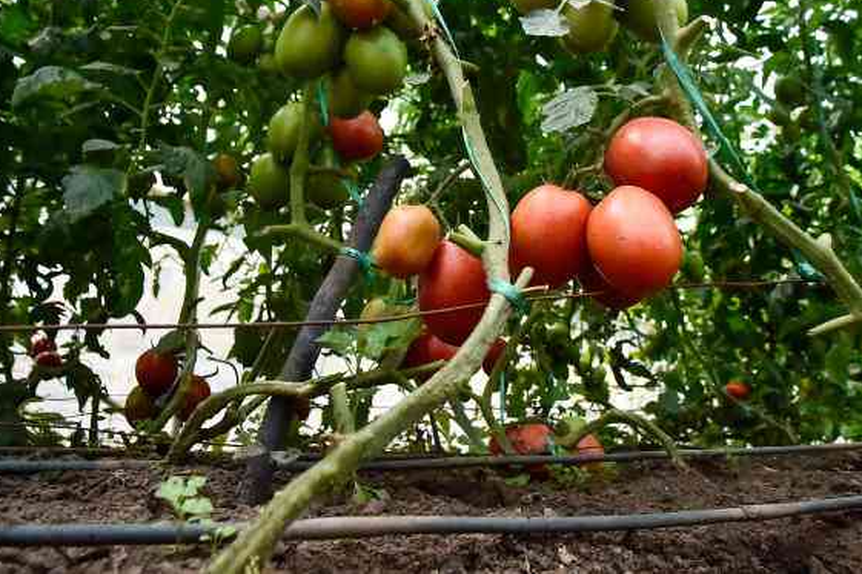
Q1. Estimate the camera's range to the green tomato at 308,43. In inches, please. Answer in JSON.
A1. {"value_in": 38.2}

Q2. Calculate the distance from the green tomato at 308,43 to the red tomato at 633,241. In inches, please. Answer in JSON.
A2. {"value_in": 14.1}

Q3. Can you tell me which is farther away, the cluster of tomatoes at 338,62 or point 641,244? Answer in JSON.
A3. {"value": "cluster of tomatoes at 338,62"}

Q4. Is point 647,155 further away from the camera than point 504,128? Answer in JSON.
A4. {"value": false}

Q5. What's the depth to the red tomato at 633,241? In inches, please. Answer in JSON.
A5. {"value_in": 29.4}

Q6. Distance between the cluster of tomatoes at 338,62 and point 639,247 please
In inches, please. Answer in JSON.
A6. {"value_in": 14.1}

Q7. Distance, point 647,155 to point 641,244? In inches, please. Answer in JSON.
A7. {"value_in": 2.6}

